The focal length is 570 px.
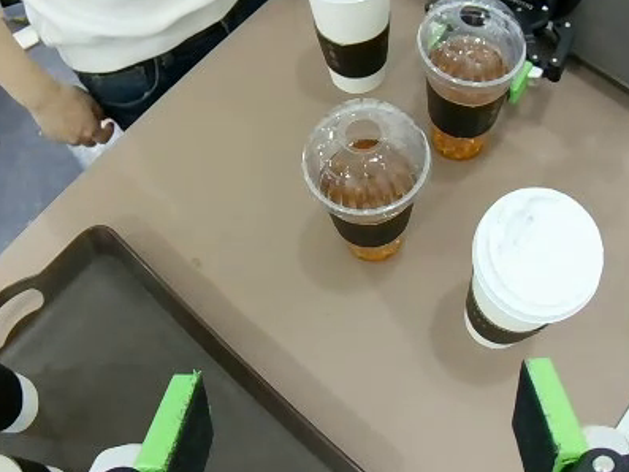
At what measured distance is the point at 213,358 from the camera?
1.674 ft

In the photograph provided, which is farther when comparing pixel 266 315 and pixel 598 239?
pixel 266 315

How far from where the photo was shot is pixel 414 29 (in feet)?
2.093

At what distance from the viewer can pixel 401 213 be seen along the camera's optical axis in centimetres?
43.2

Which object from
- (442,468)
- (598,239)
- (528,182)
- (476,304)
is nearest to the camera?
(598,239)

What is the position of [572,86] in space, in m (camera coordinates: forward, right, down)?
(0.585, 0.292, -0.162)

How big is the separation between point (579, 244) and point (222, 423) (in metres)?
0.329

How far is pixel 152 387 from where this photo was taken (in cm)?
50.4

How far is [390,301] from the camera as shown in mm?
519

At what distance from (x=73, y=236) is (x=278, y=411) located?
291mm

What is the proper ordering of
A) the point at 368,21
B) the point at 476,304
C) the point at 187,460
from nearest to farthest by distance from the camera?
the point at 187,460 → the point at 476,304 → the point at 368,21

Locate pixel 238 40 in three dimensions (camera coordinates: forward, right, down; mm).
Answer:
(663, -89, -237)

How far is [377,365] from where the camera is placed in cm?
49.7

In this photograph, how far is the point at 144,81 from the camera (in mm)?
726

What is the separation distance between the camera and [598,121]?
1.857 ft

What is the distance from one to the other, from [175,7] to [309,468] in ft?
1.746

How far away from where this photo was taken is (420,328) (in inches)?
19.95

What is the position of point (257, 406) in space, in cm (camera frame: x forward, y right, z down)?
(49.0, -4.8, 15.0)

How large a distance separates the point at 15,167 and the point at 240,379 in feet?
5.100

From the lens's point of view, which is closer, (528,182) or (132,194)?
(528,182)

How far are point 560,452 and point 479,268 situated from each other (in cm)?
26.6

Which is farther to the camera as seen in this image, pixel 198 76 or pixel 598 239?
pixel 198 76

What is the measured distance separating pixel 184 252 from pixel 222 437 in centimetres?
18.7
